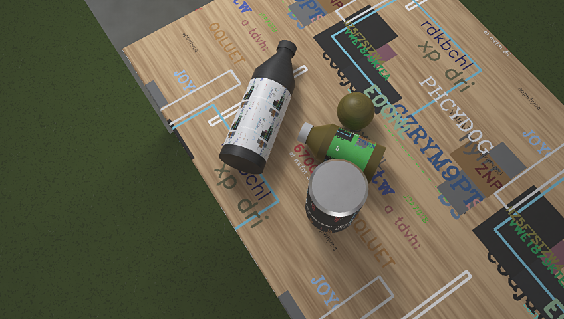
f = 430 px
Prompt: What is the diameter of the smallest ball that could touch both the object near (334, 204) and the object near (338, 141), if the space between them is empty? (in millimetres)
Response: 13

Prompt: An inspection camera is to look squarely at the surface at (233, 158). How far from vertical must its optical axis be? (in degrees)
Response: 90

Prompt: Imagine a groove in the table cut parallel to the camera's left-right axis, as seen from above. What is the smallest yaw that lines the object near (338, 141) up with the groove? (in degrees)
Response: 27

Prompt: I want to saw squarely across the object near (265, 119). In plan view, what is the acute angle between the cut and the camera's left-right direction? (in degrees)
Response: 21

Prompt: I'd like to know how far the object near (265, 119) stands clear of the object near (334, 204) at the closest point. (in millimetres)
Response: 71

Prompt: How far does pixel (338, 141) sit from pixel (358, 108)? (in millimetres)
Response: 62

